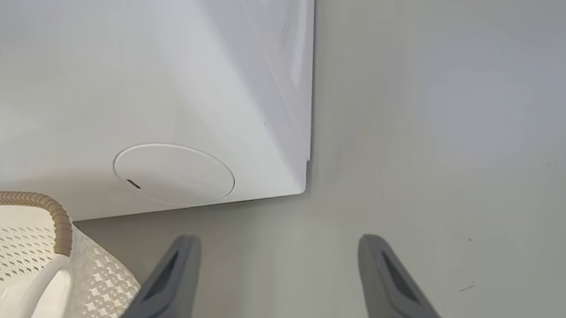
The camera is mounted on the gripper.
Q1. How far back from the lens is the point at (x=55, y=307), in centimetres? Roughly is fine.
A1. roughly 27 centimetres

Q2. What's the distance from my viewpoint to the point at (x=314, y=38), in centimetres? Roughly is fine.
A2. roughly 50 centimetres

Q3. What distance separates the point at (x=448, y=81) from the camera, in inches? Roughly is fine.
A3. roughly 16 inches

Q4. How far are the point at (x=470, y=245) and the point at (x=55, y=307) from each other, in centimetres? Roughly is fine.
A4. roughly 31 centimetres

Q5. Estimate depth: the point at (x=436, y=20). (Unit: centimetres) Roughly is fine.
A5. roughly 45 centimetres

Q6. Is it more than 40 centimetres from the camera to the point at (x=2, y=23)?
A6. no

